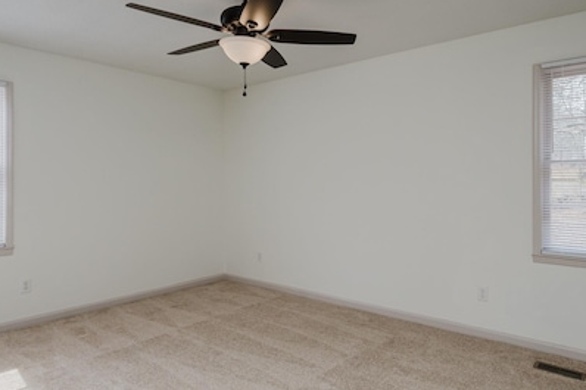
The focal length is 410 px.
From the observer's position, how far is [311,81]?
16.5 ft

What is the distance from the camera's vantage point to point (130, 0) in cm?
307

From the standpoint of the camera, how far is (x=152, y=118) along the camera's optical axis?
204 inches

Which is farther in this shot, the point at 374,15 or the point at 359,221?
the point at 359,221

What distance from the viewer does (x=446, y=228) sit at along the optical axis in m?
3.95

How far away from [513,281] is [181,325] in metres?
3.13

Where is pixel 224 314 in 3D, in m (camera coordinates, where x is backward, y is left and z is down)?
(-4.44, 0.74, 1.30)

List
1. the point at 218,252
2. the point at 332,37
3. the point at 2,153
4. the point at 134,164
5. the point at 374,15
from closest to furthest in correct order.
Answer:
the point at 332,37
the point at 374,15
the point at 2,153
the point at 134,164
the point at 218,252

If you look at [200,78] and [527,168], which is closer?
[527,168]

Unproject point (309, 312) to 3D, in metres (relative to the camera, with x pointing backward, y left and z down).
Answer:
(-4.47, -0.19, 1.30)

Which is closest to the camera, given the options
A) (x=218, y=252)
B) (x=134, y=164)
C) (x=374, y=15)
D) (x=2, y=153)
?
(x=374, y=15)

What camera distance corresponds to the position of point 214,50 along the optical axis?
161 inches

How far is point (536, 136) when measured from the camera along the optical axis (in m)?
3.43

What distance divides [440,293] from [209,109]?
12.8 ft

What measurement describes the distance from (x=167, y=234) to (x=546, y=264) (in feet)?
13.9

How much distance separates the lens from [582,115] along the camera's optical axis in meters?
3.27

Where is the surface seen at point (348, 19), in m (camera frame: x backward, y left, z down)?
(-3.36, -0.44, -1.40)

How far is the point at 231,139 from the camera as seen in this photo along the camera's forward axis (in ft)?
19.7

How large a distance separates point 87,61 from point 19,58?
642 millimetres

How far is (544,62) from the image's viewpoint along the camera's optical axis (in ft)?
11.2

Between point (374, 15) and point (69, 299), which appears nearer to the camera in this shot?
point (374, 15)

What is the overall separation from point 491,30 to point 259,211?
11.2 feet

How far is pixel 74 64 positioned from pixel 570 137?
4.79m
